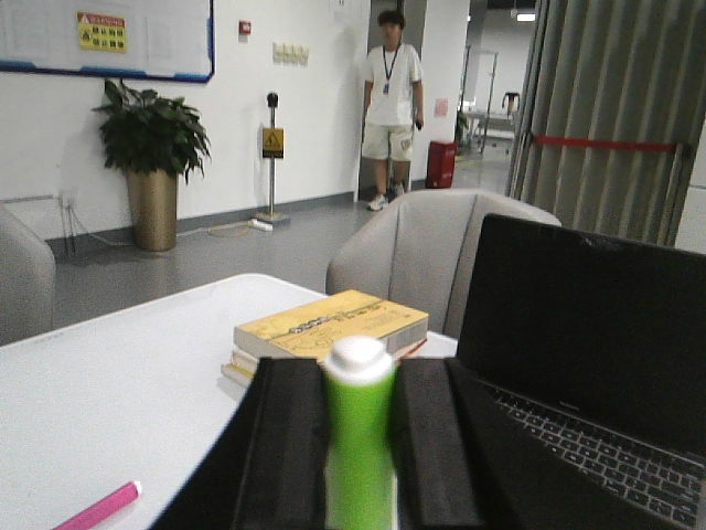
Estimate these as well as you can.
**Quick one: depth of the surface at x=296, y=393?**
9.9 centimeters

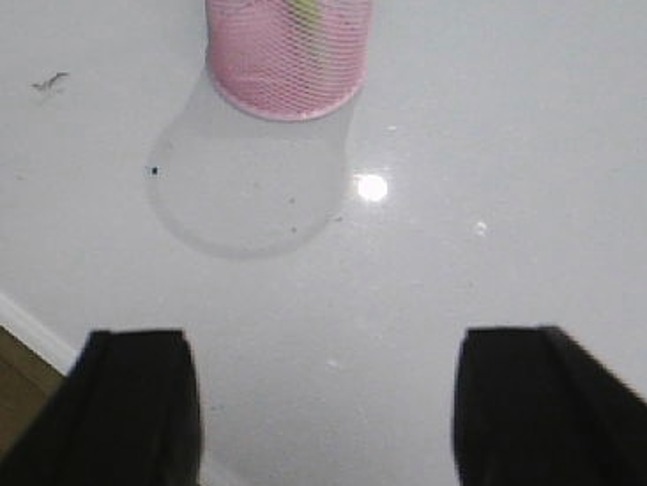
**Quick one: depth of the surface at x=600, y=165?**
41.7 centimeters

